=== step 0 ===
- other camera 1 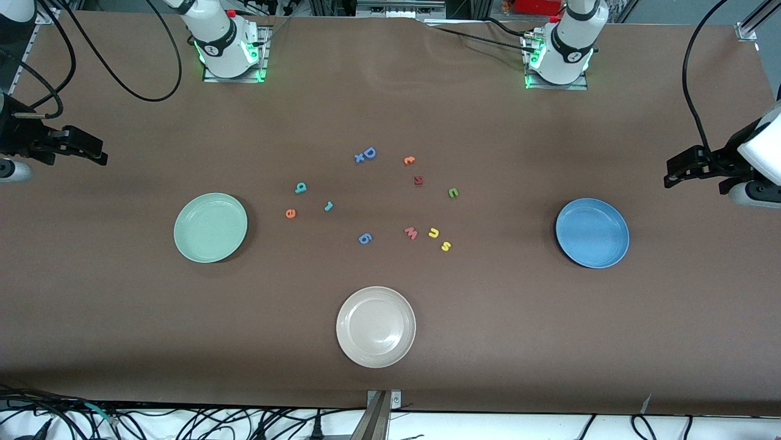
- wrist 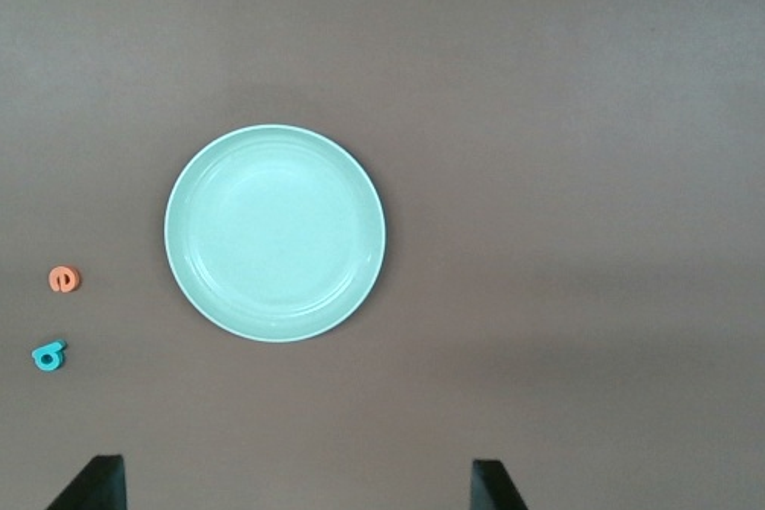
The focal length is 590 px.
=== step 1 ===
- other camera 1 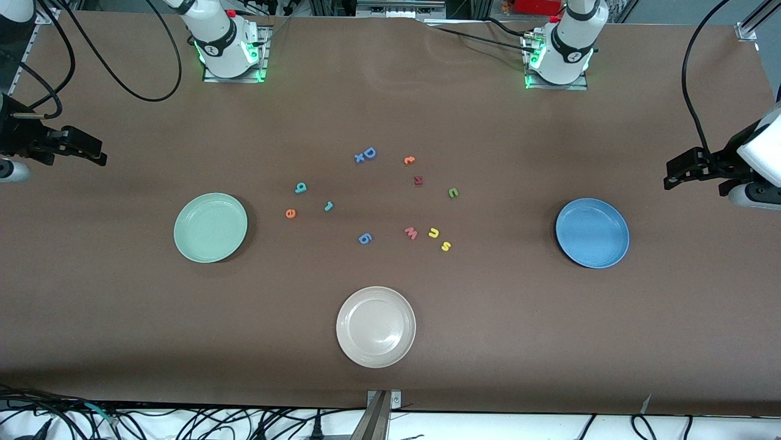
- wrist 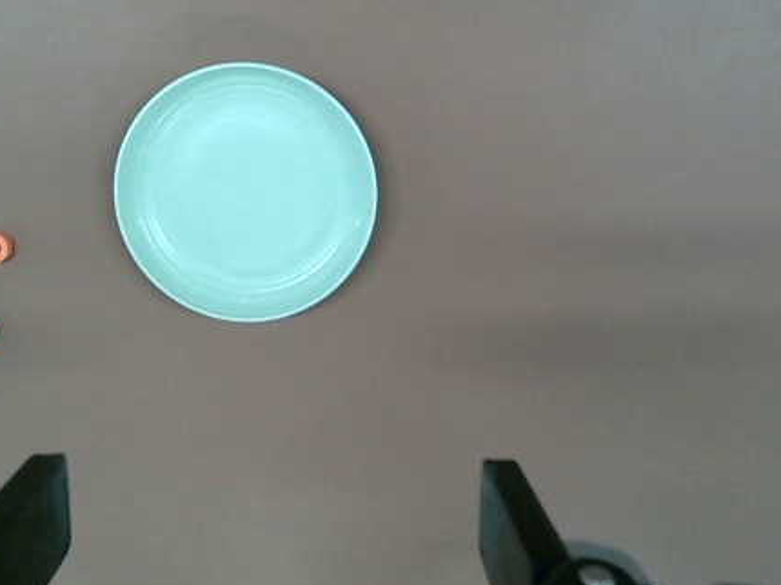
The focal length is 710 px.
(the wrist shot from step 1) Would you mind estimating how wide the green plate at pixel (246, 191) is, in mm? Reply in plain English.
The width across the green plate at pixel (246, 191) works out to 200mm.
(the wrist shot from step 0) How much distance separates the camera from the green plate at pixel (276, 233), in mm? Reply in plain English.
From where the picture was taken, the green plate at pixel (276, 233) is about 549mm away.
